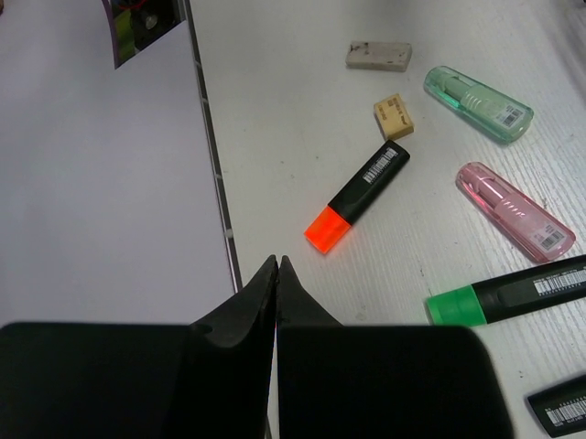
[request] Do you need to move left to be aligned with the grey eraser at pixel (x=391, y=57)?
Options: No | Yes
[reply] No
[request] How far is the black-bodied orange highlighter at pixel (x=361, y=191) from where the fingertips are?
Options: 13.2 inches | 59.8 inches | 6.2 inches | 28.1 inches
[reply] 6.2 inches
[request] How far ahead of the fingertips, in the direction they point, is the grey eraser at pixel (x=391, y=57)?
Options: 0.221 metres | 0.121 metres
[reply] 0.221 metres
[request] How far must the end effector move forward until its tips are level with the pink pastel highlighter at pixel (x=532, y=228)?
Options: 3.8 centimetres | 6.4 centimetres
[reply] 6.4 centimetres
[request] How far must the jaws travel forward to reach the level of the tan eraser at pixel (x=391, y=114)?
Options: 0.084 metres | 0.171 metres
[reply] 0.171 metres
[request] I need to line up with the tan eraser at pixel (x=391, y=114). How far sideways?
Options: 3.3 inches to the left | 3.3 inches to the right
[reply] 3.3 inches to the right
